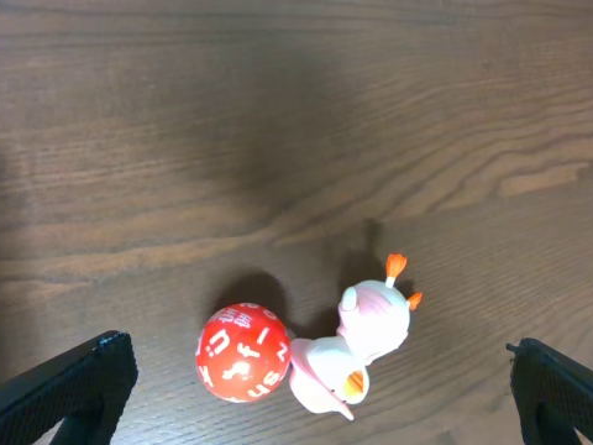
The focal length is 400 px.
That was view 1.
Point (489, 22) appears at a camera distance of 424 mm.
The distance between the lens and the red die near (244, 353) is 249 mm.
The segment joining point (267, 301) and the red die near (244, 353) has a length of 75 mm.
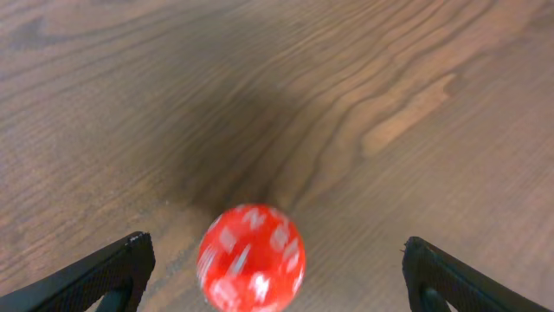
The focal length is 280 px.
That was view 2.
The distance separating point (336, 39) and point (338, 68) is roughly 33 mm.
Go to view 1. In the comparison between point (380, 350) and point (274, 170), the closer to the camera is point (380, 350).
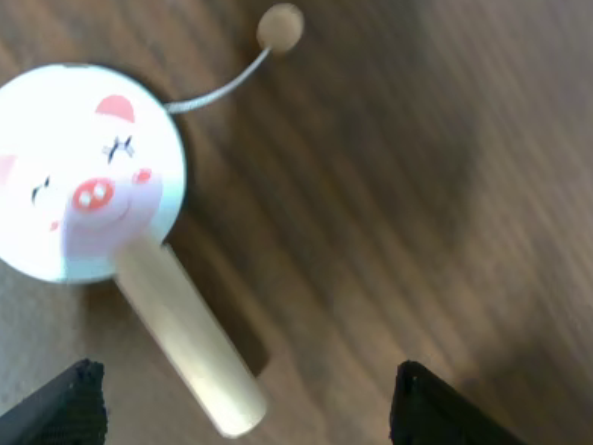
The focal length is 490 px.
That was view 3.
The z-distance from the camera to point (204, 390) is 126 mm.
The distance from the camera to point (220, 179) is 134 mm.
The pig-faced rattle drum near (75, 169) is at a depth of 110 mm.
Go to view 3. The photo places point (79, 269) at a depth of 114 mm.
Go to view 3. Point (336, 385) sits 158 mm from the camera.
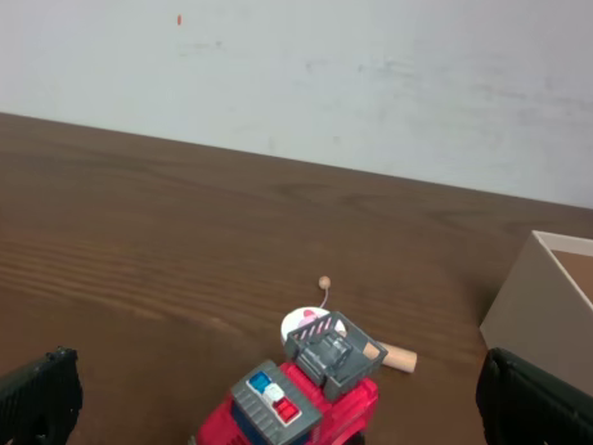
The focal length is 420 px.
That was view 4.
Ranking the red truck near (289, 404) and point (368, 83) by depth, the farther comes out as point (368, 83).
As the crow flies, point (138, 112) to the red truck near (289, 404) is 529 mm.
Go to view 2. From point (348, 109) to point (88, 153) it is 217 mm.
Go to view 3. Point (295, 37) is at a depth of 135 mm.
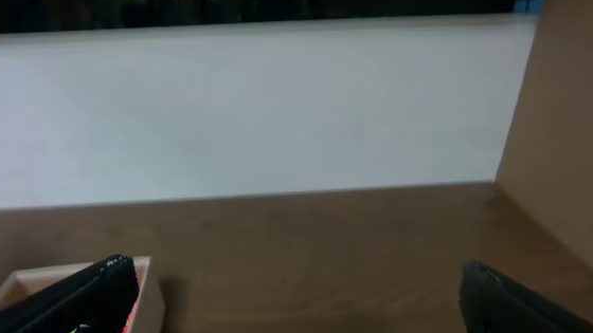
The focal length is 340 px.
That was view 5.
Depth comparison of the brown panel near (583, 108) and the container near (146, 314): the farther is the brown panel.
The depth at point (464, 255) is 621 mm.
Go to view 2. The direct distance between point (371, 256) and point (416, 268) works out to 131 mm.
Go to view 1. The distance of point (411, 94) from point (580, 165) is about 200 mm.
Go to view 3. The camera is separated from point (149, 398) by 133 mm.
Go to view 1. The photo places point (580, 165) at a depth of 405 mm.
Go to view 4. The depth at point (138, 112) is 602 mm.
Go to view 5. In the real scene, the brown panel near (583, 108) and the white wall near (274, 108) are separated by 561 mm, point to point.
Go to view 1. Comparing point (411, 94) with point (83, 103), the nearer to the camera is point (83, 103).
